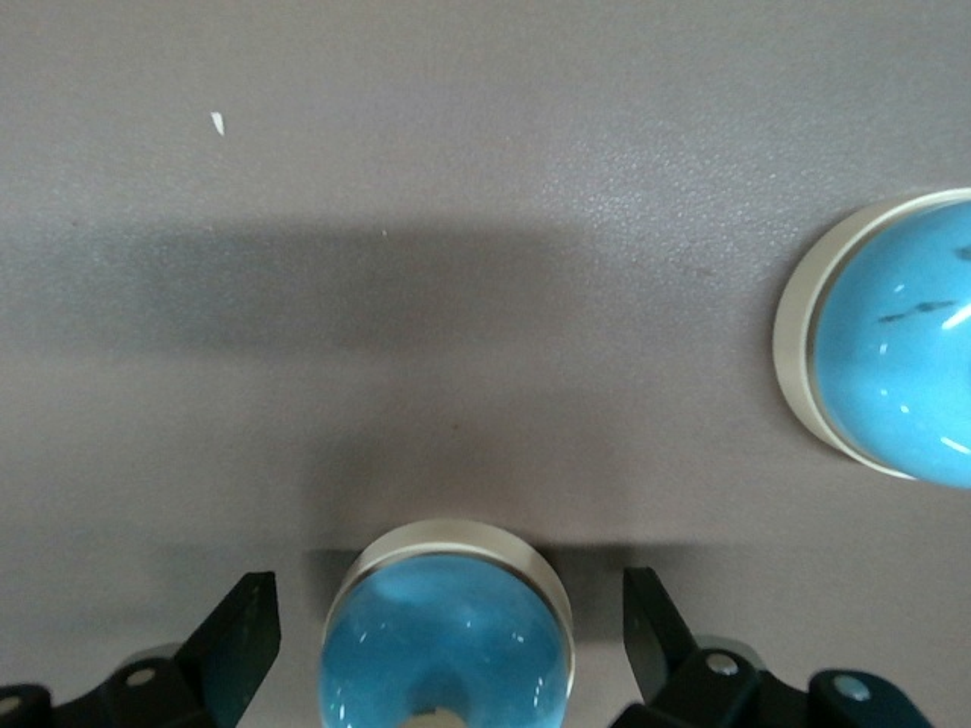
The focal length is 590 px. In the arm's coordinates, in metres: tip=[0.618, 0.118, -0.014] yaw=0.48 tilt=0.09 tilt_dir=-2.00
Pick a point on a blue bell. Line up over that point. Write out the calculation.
Blue bell: at (446, 645)
Where the gripper would land: (450, 579)
Error right in the image ≈ 0.005 m
Error up in the image ≈ 0.010 m (measured parallel to the ground, though from here the point appears below the landing spot)
Image right, in the arm's axes = (cos(yaw), sin(yaw)) = (cos(0.48), sin(0.48)) = (0.887, 0.462)
Image up, in the arm's axes = (-sin(yaw), cos(yaw)) = (-0.462, 0.887)
Move = error right × image right + error up × image up = 0.005 × (0.887, 0.462) + 0.010 × (-0.462, 0.887) = (0.000, 0.011) m
Target = tip + move = (0.618, 0.118) + (0.000, 0.011) = (0.618, 0.129) m
Length of the move = √(0.000² + 0.011²) = 0.011 m
Lined up to begin with (within 0.02 m)? 0.011 < 0.02, so yes
